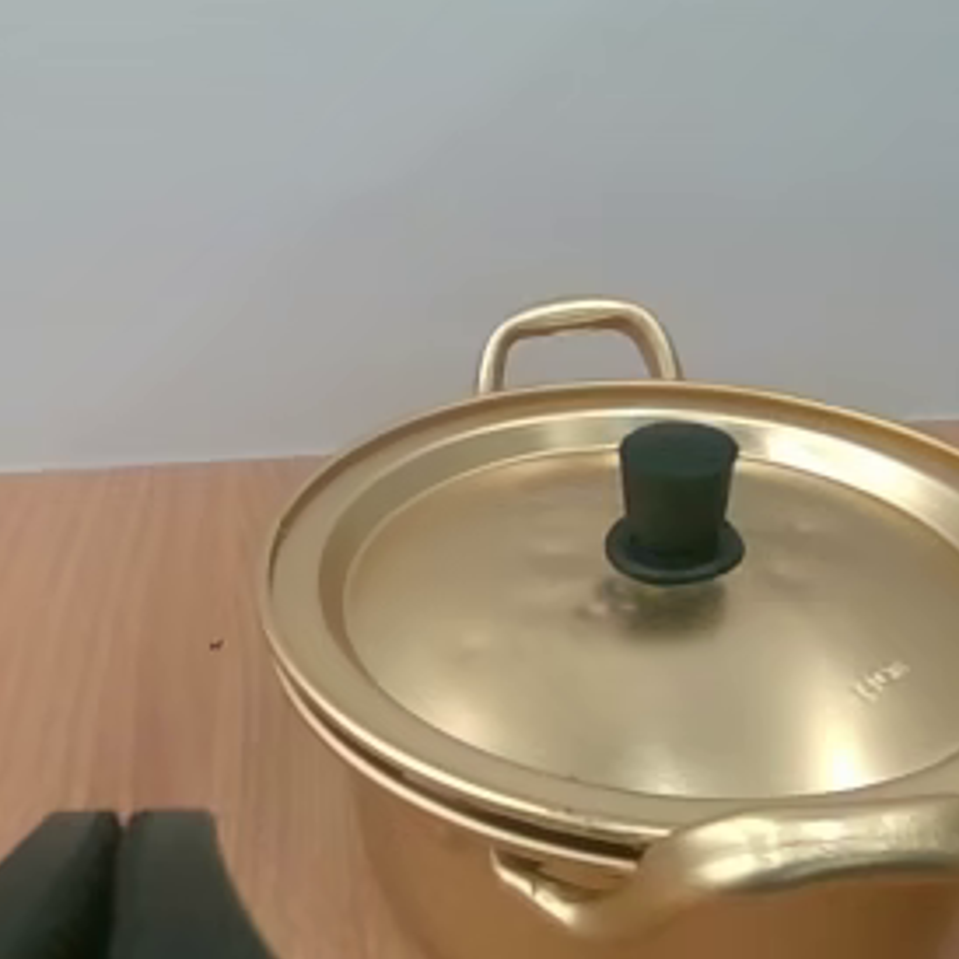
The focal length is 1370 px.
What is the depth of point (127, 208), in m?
0.451
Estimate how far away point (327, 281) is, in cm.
46.4
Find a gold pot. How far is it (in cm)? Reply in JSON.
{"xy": [698, 680], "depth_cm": 24.9}
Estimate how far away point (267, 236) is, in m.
0.455
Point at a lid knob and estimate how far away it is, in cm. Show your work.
Location: (673, 537)
Edge pixels: (675, 421), (675, 582)
Apparent size = 582 − 421 = 161 px
Actual size ≈ 3.2 cm
Distance = focal length × actual size / apparent size = 1370 × 3.2 / 161 = 27.2 cm
